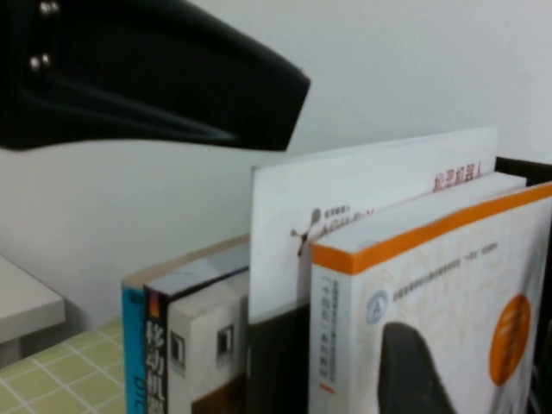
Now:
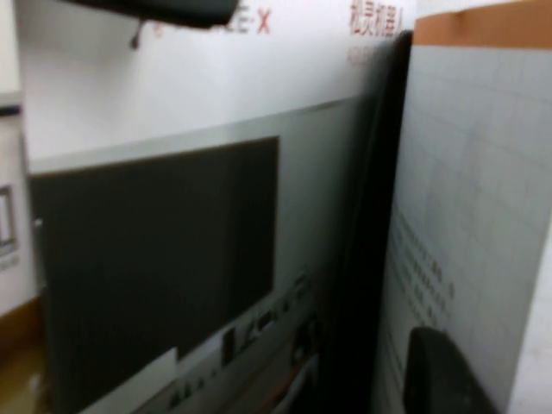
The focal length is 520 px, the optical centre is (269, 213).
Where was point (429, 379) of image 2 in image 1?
on the gripper
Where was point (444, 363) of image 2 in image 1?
on the gripper
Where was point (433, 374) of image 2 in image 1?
on the gripper
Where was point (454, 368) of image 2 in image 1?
on the gripper
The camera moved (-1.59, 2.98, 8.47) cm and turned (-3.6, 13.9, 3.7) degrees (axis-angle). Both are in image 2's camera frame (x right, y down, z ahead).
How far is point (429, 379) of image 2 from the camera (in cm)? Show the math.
Same point in image 1: it moves with the camera, so can't triangulate
Estimated depth ≈ 8.5 cm
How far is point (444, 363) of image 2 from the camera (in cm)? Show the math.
Same point in image 1: it moves with the camera, so can't triangulate
Estimated depth ≈ 9.1 cm
